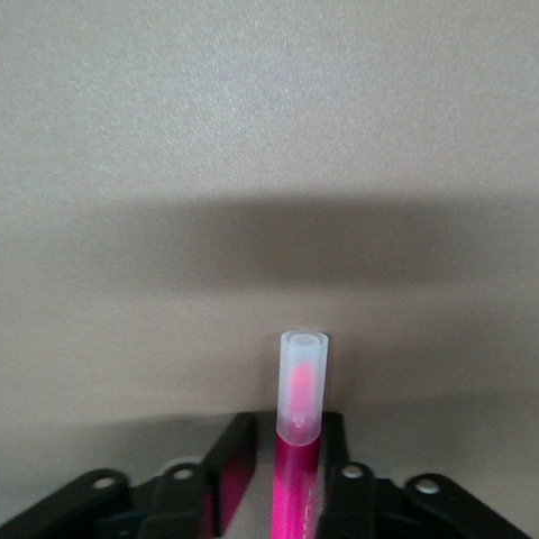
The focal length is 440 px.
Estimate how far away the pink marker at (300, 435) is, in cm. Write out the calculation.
Real size ~ 1.4 cm
Endpoints: (278, 434), (319, 436)
Apparent size = sqrt((319 - 278)**2 + (436 - 434)**2) = 41 px
Depth = focal length * real size / apparent size = 440 * 1.4 / 41 = 15.0 cm
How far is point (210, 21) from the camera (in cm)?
12.1
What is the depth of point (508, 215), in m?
0.14
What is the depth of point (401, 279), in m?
0.14
